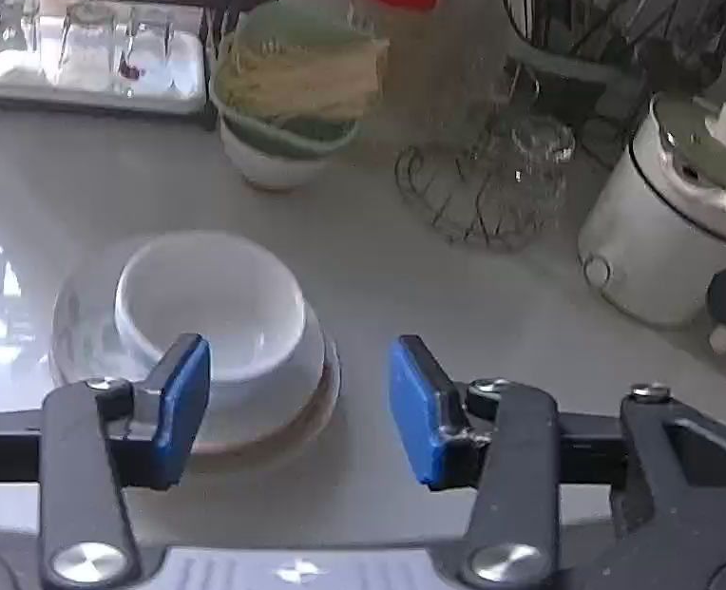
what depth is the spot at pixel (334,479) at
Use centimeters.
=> 48.8 centimeters
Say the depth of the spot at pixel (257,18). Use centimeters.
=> 62.2 centimeters
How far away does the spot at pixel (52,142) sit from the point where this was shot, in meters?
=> 0.622 meters
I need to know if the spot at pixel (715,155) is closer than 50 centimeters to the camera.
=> no
